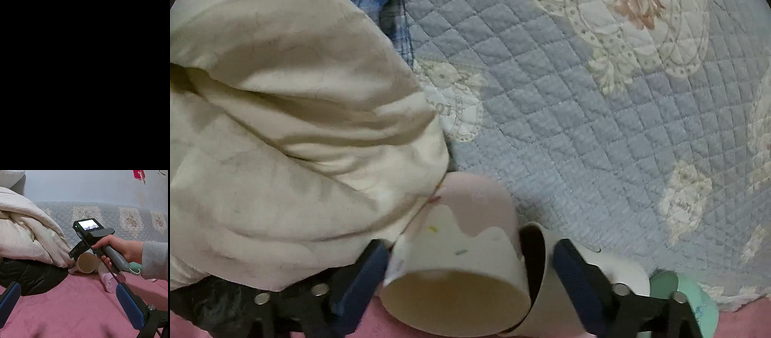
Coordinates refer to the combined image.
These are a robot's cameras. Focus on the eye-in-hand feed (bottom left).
Question: Let me check the distance from the black jacket at [31, 276] to the point at [109, 192]. Measure in inches.
Answer: 28.4 inches

Question: What's the distance to the black jacket at [31, 276] from the camera position, in inches?
Answer: 10.7 inches

Question: what's the real distance the point at [7, 212] to the pink blanket at [68, 319]
Measure in inches.
Answer: 13.0 inches

Question: Estimate how far from the lens the pink blanket at [68, 319] is. Measure in inches.
Answer: 7.6 inches

Question: Estimate depth: the point at [113, 277]. Measure in inches.
Answer: 11.8 inches

